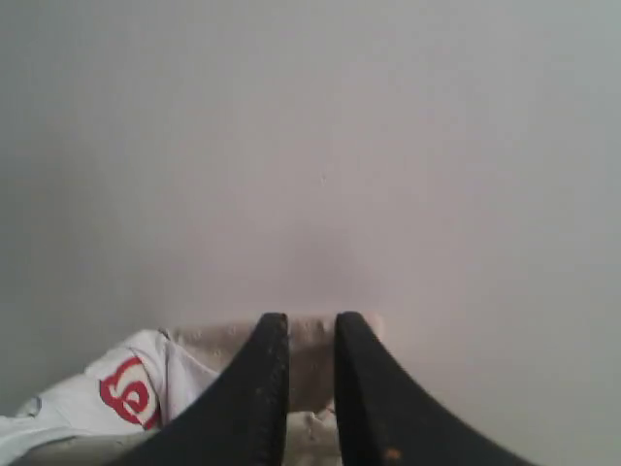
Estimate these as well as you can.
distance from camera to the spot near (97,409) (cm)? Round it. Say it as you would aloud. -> Fifty centimetres.
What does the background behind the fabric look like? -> It is a plain, pale grey surface.
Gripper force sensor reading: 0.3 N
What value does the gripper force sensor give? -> 0.3 N
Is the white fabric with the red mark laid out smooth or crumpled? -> The white fabric is crumpled.
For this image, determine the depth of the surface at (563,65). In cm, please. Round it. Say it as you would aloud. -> Forty-eight centimetres.
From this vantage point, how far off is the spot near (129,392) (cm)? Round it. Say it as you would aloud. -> Fifty-four centimetres.
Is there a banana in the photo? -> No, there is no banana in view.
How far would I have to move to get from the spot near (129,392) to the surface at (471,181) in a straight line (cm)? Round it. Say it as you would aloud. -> Forty-four centimetres.
